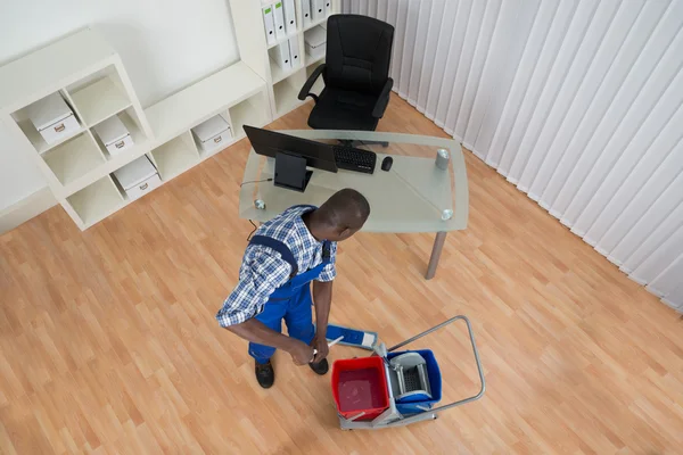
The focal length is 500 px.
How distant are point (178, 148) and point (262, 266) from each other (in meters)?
2.35

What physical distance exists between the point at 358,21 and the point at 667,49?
1851 mm

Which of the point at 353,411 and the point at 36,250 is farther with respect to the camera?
the point at 36,250

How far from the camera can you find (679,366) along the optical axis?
3158mm

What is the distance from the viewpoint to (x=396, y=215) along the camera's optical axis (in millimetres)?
2848

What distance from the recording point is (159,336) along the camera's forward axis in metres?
3.27

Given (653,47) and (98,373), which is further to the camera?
(98,373)

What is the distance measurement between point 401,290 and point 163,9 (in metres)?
2.44

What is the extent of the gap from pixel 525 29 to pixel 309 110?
1890 mm

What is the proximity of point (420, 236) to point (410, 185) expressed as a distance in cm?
77

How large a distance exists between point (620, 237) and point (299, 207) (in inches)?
93.2

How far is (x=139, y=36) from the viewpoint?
3320 millimetres

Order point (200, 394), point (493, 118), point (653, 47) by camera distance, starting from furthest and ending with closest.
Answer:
point (493, 118)
point (200, 394)
point (653, 47)

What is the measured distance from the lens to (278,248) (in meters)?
2.02

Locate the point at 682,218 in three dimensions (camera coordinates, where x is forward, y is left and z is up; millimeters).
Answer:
(2988, -2021, 51)

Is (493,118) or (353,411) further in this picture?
(493,118)

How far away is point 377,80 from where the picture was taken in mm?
3639

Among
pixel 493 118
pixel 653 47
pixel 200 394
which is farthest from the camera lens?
pixel 493 118

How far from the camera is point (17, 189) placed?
3527 mm

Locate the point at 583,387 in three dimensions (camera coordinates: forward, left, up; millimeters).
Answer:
(3096, -1486, -982)

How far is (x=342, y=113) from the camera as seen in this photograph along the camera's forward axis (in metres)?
3.69

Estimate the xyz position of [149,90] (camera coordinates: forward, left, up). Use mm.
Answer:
(3650, 1389, 993)

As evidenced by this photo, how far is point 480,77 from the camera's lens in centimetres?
354
